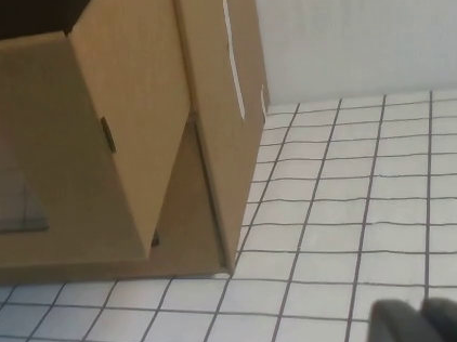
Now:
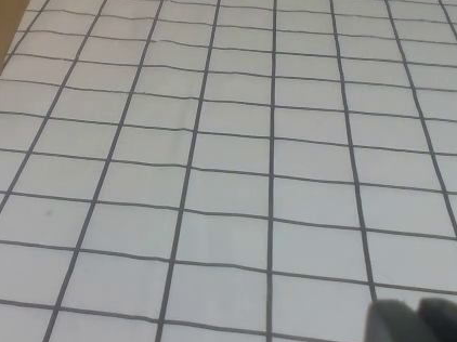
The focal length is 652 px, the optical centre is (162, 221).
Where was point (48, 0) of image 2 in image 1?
[265, 190]
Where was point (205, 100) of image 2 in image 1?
[430, 286]
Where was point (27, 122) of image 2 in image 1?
[263, 323]
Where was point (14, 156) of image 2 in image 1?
out of view
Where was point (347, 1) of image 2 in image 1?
out of view
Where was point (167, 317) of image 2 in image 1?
out of view
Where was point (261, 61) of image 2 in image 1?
out of view
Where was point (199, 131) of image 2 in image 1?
hidden
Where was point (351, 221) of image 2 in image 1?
out of view
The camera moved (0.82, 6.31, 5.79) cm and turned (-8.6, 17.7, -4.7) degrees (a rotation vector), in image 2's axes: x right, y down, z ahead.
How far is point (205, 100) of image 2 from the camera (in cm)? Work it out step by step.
Match in image 1: (430, 286)
Lens distortion: small
Without the rotation = (430, 286) rotated by (8.6, -17.7, 4.7) degrees = (212, 198)
Shift in y = 198 - 100 = 98 px
Pixels from centre = 198 - 221 = -23 px
Depth = (focal length * move down - pixels from centre * move ahead) / shift = (652 * 6.31 - (-23) * 5.79) / 98 = (4114.12 - (-133.17)) / 98 = 4247.29 / 98 = 43.3 cm
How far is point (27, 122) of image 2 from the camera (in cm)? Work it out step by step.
Match in image 1: (263, 323)
Lens distortion: small
Without the rotation = (263, 323) rotated by (8.6, -17.7, 4.7) degrees = (55, 223)
Shift in y = 223 - 122 = 101 px
Pixels from centre = 223 - 221 = 2 px
Depth = (focal length * move down - pixels from centre * move ahead) / shift = (652 * 6.31 - 2 * 5.79) / 101 = (4114.12 - 11.58) / 101 = 4102.54 / 101 = 40.6 cm
